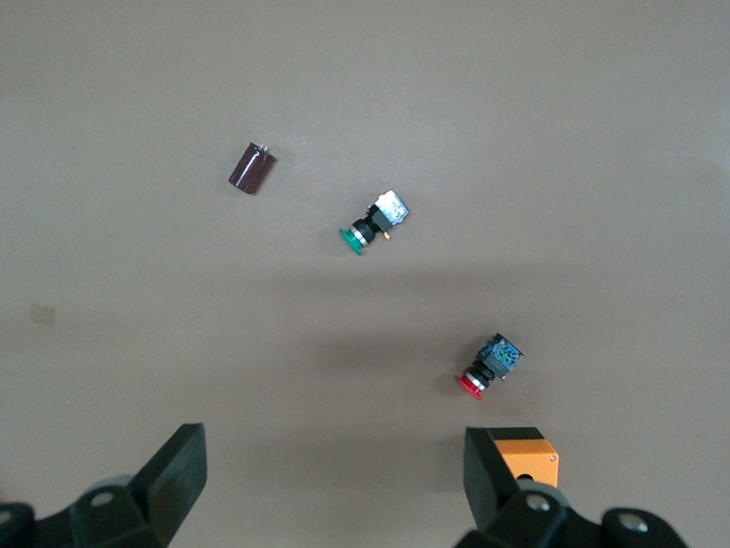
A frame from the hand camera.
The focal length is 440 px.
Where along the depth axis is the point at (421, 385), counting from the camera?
Roughly 55.5 centimetres.

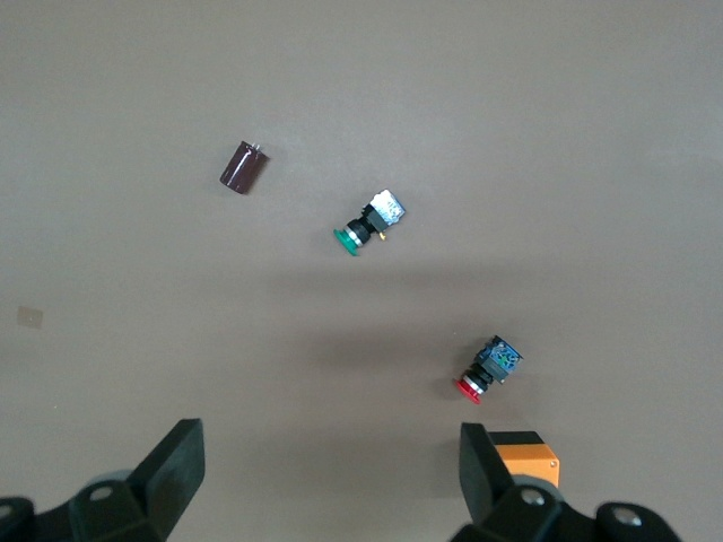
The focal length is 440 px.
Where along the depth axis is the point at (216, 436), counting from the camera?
Roughly 54.5 centimetres.

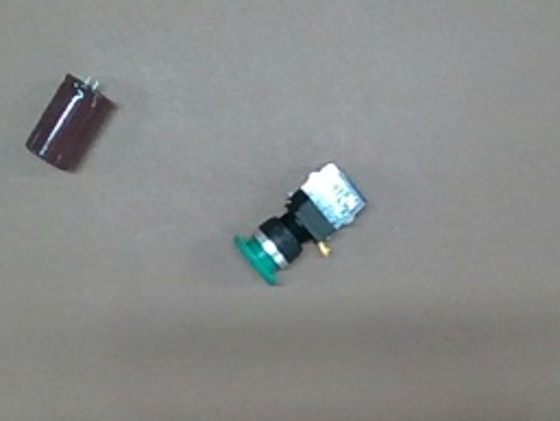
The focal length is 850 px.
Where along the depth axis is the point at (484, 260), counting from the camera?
Roughly 53.3 centimetres.

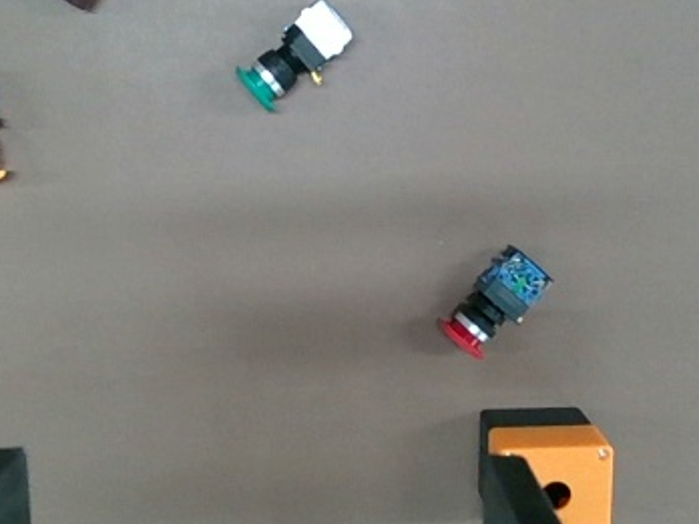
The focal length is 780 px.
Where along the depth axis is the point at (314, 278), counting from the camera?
Roughly 56.9 centimetres.

